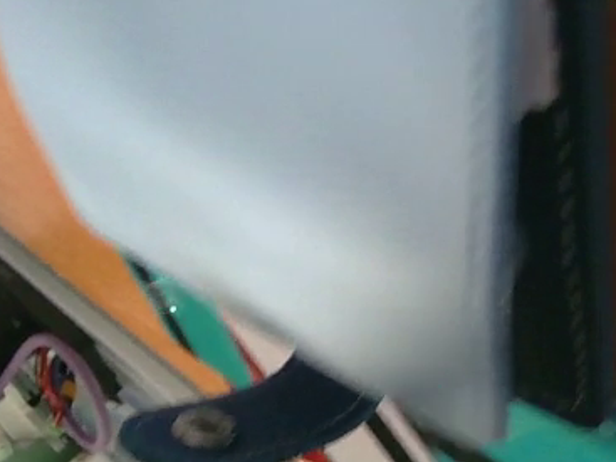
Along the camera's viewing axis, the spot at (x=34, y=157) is 22.2 centimeters out.
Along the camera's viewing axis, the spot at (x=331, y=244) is 7.7 centimeters out.
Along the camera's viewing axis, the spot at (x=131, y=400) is 39.3 centimeters out.
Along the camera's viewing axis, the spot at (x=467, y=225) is 6.2 centimeters out.
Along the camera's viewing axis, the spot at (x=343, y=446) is 16.5 centimeters out.
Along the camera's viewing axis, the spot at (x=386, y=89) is 6.1 centimeters out.
